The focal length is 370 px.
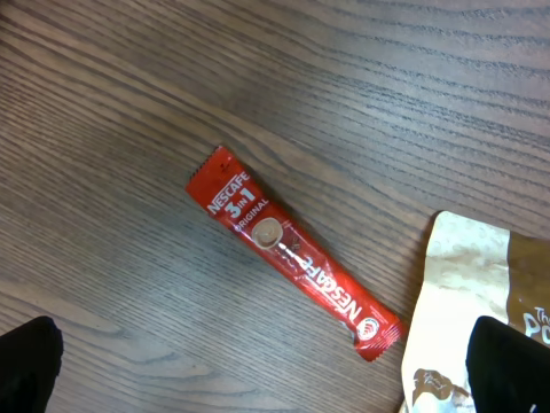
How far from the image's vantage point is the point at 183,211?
0.726ft

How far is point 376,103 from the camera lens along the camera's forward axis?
0.657 feet

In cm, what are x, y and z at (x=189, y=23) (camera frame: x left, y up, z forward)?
(4.5, 9.6, 19.3)

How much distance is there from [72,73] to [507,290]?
0.875ft

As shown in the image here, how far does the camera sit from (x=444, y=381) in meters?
0.23

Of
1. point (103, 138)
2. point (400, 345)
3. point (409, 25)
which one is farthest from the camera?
point (400, 345)

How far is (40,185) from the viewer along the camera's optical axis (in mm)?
221

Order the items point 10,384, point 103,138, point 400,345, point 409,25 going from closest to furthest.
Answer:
point 10,384
point 409,25
point 103,138
point 400,345

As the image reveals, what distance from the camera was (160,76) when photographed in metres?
0.20

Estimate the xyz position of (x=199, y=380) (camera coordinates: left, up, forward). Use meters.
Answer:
(0.053, -0.121, 0.256)

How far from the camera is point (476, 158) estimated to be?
20.6 centimetres

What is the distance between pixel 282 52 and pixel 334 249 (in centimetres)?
11.4

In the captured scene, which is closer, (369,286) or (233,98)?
(233,98)

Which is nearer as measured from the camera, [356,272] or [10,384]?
[10,384]

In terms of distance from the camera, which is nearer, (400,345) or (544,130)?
(544,130)

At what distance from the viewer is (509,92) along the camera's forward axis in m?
0.20

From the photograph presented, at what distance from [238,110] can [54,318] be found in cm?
19.1

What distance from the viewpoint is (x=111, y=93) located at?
0.20m

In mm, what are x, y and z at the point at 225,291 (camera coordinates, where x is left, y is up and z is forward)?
(32, -54, 235)

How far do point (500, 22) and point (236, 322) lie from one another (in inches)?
8.71

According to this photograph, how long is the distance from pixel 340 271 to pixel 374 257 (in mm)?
22

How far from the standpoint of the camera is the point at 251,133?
20.7cm

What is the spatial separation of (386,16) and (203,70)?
0.320ft
